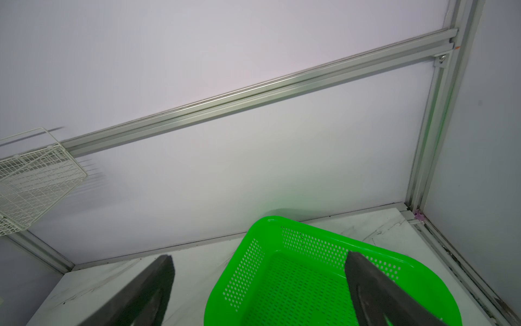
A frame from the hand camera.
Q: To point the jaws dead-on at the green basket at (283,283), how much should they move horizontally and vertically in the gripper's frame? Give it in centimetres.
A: right by 6.5 and down by 36.0
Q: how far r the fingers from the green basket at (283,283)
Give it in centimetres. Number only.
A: 41.7
